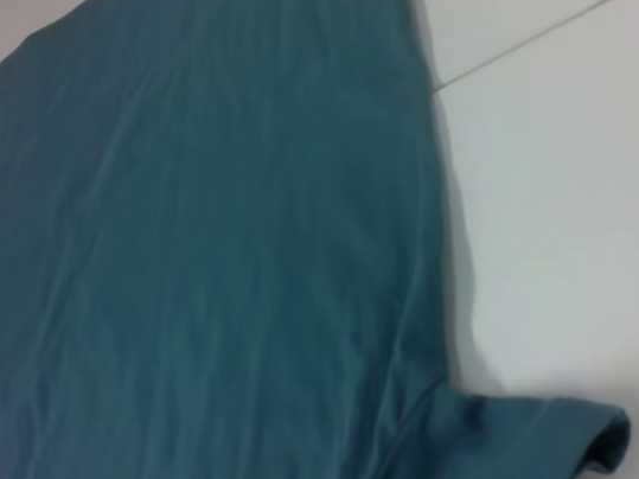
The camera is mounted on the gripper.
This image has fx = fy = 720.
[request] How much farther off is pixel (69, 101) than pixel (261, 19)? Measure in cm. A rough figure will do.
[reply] 11
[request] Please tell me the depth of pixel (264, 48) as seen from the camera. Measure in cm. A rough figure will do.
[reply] 44
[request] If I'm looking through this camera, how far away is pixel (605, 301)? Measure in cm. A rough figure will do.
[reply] 24
